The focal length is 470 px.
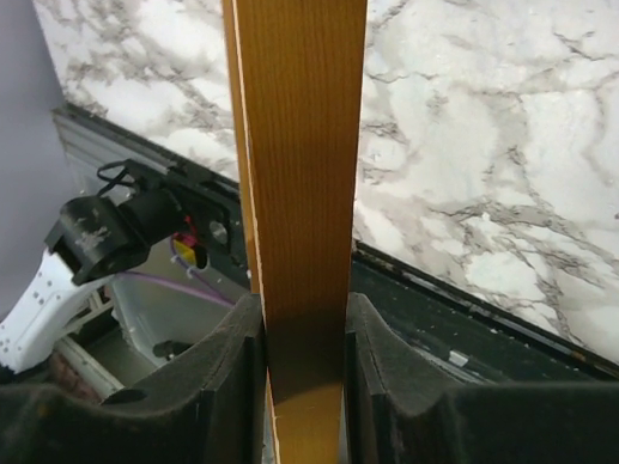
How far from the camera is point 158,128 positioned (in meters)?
0.553

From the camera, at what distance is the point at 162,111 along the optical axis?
0.532 meters

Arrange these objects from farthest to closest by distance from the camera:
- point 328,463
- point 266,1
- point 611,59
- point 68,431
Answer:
1. point 611,59
2. point 328,463
3. point 266,1
4. point 68,431

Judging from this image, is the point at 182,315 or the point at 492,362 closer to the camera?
the point at 492,362

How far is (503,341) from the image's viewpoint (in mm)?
367

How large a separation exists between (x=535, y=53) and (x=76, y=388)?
308.0 cm

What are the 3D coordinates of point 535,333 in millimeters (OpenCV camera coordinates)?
(170, 76, 344)

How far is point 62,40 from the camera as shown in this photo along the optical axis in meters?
0.600

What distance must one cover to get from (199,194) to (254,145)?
1.599ft

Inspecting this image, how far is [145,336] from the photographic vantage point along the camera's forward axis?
974 mm

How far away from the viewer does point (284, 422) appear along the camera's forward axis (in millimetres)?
139

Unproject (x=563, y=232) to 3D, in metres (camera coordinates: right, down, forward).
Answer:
(0.162, 0.000, 0.292)

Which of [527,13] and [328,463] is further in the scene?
[527,13]

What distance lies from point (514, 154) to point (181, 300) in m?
0.591

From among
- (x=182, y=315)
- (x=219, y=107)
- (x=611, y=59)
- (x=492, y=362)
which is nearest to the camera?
(x=611, y=59)

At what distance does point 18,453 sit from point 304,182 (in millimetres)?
68

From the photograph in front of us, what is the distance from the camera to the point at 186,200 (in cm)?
58.0

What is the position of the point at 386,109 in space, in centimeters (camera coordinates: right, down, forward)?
(5.5, -8.8, 33.7)

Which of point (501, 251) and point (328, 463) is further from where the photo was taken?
point (501, 251)

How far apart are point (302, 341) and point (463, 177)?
23.9cm

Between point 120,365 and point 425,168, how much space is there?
106.57 inches

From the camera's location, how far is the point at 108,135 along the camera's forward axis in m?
0.644

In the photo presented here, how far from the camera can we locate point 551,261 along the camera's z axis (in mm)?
307
